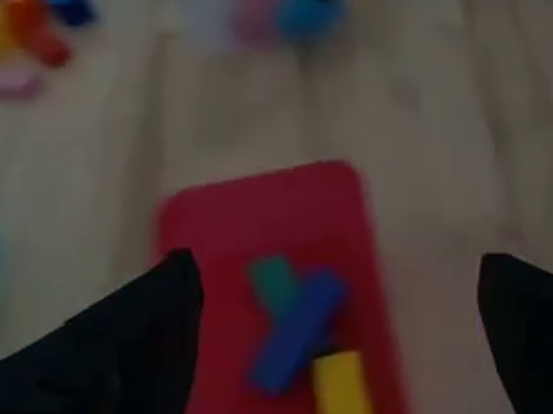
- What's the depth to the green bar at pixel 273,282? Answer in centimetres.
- Close to 37.1 centimetres.
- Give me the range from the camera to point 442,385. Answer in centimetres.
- Looks like 33.1 centimetres.
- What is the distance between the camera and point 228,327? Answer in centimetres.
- Maybe 37.8 centimetres.
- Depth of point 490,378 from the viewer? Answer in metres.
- It's 0.328 metres away.
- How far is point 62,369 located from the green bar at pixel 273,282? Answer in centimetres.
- Roughly 30.9 centimetres in a straight line.
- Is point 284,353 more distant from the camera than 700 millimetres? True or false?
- False
